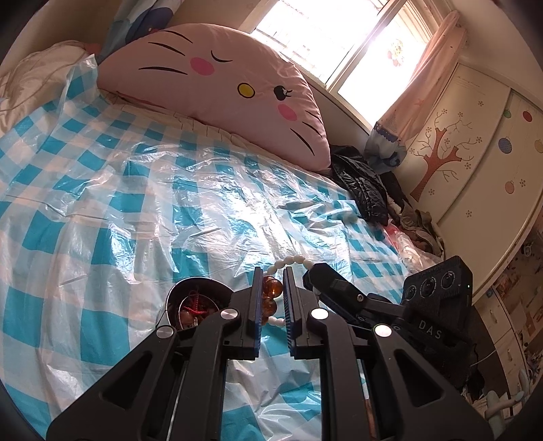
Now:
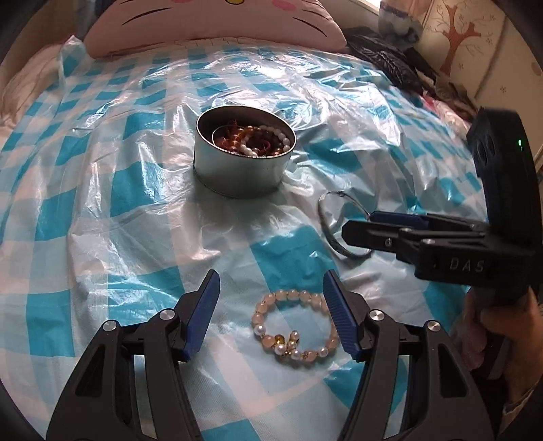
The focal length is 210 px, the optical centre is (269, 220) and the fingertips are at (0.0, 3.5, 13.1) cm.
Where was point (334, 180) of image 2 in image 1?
[277, 364]
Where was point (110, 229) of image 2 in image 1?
[82, 372]
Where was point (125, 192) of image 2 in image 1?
[94, 341]
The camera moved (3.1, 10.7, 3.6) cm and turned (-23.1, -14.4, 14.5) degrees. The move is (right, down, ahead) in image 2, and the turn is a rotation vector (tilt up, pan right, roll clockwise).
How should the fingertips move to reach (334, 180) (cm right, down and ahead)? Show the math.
In image 1: (277, 364)
Lens distortion: too large to triangulate
Estimated depth ≈ 22.1 cm
Right of the camera ≈ 7.1 cm
Down from the camera ≈ -4.5 cm
Offset = (right, down, depth) - fingertips = (7.1, -4.5, 22.1) - (0.0, 3.5, 13.1) = (7.1, -8.0, 9.0) cm
Between the fingers? no
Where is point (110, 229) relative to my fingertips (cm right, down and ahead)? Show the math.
In image 1: (82, 372)
Lens distortion: too large to triangulate
Estimated depth ≈ 13.3 cm
Right of the camera ≈ -12.9 cm
Down from the camera ≈ 0.7 cm
Offset = (right, down, depth) - fingertips = (-12.9, 0.7, 13.3) - (0.0, 3.5, 13.1) = (-12.9, -2.8, 0.2) cm
Between the fingers? no
